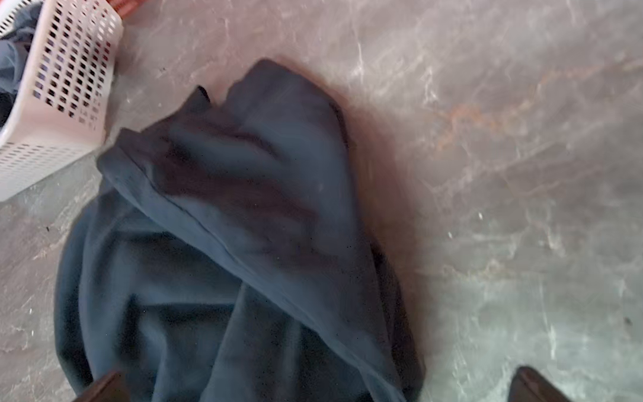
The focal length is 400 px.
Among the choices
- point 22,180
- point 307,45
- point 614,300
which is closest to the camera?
point 614,300

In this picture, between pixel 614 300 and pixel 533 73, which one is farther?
pixel 533 73

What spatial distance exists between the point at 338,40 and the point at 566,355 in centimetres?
23.5

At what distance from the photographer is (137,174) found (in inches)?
9.08

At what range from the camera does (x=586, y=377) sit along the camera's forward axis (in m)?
0.176

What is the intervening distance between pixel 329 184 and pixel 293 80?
98mm

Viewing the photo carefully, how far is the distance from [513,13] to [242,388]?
239 millimetres

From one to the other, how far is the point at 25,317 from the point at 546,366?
0.551m

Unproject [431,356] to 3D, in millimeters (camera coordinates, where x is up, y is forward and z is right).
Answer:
(-73, 212, 56)

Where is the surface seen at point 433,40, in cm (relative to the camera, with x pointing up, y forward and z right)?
(9.8, 25.3, 7.2)

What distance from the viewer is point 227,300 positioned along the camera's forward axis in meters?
0.241

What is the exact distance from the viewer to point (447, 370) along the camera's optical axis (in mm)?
207

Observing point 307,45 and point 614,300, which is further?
point 307,45

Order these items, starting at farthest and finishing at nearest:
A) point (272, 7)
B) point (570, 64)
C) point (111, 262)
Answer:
1. point (272, 7)
2. point (111, 262)
3. point (570, 64)

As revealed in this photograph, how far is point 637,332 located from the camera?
0.556 feet

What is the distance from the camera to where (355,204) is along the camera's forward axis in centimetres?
22.4

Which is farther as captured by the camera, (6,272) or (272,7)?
(6,272)

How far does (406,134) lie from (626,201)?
0.374ft

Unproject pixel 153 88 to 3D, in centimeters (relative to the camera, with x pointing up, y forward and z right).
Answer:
(12.3, 44.8, -19.5)

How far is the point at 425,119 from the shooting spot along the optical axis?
24.4 cm

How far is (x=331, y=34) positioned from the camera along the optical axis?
30.7 centimetres

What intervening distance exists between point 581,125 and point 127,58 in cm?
51.2

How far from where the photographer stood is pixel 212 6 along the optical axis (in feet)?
1.370
